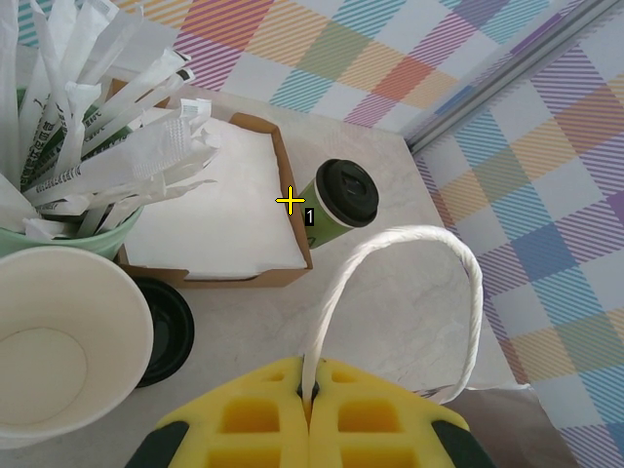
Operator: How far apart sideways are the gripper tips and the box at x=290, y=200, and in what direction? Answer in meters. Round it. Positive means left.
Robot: 0.02
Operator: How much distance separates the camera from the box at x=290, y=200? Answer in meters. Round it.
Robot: 0.48
